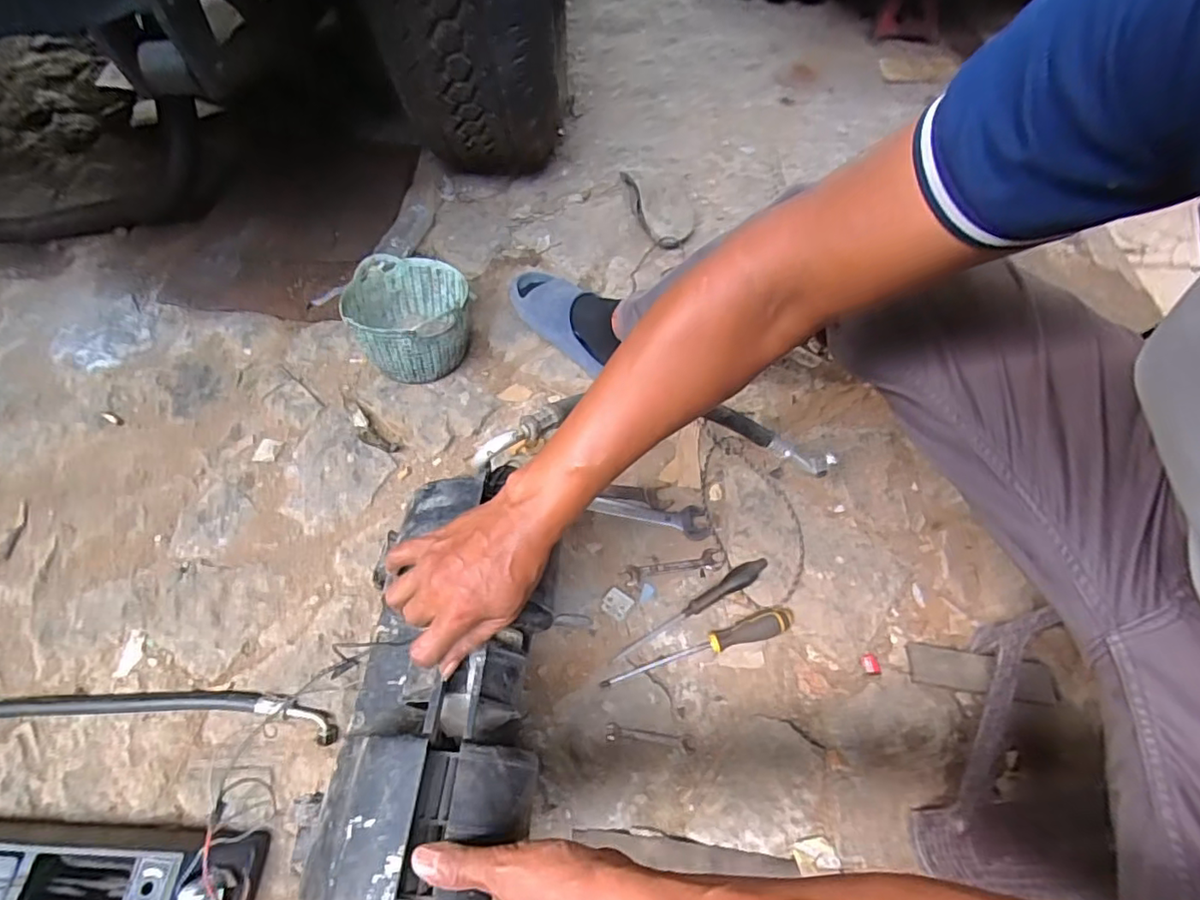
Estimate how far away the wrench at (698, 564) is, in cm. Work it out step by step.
Edge pixels: (626, 579), (725, 558)
Real size across the line of sight ≈ 14.0 cm
Size in pixels = √((725 - 626)² + (579 - 558)²) = 101 px
Focal length ≈ 590 px
Depth = focal length · real size / size in pixels = 590 · 14.0 / 101 = 81.8 cm
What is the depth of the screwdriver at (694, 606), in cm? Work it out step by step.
Edge pixels: (620, 651), (766, 567)
Real size across the line of sight ≈ 21.9 cm
Size in pixels = √((766 - 620)² + (651 - 567)²) = 168 px
Depth = focal length · real size / size in pixels = 590 · 21.9 / 168 = 76.9 cm
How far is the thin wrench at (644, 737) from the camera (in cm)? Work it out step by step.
Edge pixels: (605, 731), (691, 744)
Real size across the line of sight ≈ 10.0 cm
Size in pixels = √((691 - 605)² + (744 - 731)²) = 87 px
Depth = focal length · real size / size in pixels = 590 · 10.0 / 87 = 67.8 cm
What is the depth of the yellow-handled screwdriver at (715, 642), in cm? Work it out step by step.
Edge pixels: (602, 687), (792, 612)
Real size across the line of sight ≈ 25.4 cm
Size in pixels = √((792 - 602)² + (687 - 612)²) = 204 px
Depth = focal length · real size / size in pixels = 590 · 25.4 / 204 = 73.5 cm
